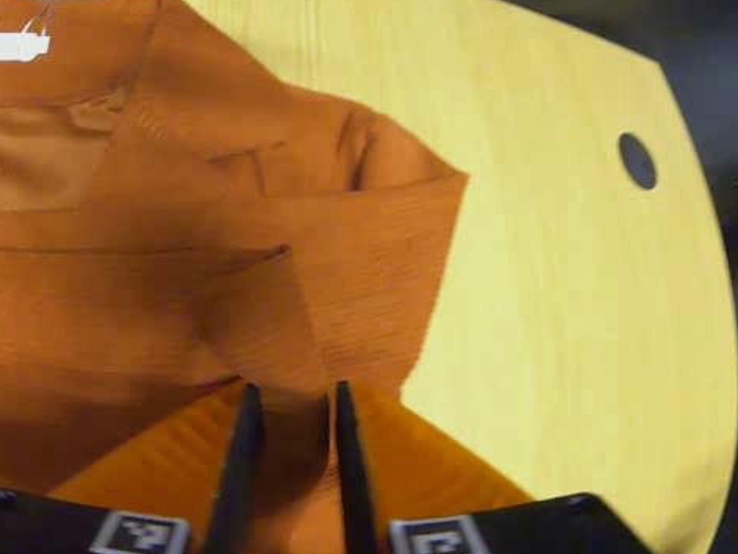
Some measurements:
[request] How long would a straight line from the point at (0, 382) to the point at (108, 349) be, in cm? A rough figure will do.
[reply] They're about 5 centimeters apart.
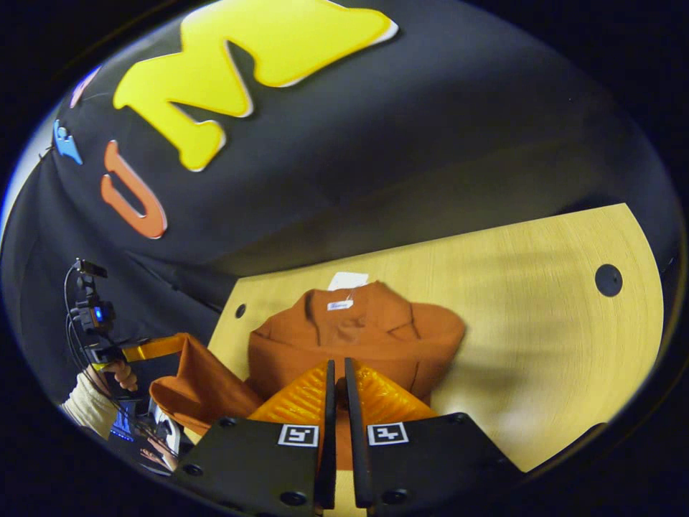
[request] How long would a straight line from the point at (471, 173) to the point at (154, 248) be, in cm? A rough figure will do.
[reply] They're about 83 centimeters apart.
